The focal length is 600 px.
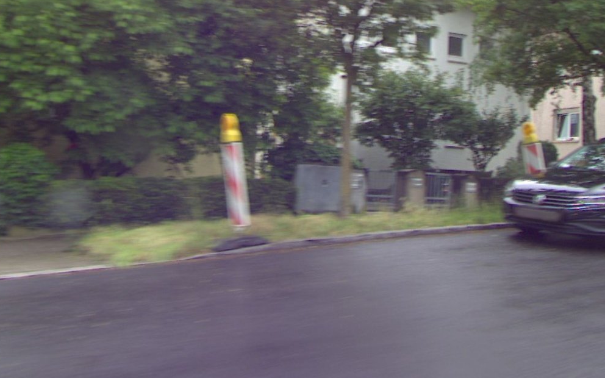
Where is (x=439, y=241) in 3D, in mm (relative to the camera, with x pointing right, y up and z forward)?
(1883, -677, 8776)

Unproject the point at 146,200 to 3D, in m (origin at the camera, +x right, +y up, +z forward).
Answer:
(-2.99, -0.21, 11.29)

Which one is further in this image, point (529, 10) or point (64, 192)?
point (529, 10)

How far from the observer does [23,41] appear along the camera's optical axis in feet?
31.5

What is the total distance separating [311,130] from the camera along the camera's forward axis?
51.0 feet

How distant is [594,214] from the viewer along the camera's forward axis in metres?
8.21

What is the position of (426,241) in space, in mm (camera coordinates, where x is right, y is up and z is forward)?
(1682, -677, 8626)

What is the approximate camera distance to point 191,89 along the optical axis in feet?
36.8

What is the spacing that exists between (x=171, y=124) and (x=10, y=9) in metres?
3.46

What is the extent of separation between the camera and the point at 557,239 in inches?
338

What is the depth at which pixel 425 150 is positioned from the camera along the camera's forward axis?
18.4 m

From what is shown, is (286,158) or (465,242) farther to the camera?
(286,158)

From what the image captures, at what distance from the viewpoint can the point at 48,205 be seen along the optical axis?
10.2m

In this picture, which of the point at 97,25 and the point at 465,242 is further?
the point at 97,25

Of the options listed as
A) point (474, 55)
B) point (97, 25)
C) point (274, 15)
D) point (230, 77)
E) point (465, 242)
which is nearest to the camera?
point (465, 242)

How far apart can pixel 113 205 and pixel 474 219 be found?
20.6ft

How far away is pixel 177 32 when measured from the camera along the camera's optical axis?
10992 mm

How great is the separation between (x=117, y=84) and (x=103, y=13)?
4.23 feet

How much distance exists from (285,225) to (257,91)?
14.5ft

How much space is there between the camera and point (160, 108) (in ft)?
38.1

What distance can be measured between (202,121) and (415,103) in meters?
7.81

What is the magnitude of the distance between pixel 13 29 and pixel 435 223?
283 inches

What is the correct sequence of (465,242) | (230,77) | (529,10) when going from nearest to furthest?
1. (465,242)
2. (230,77)
3. (529,10)
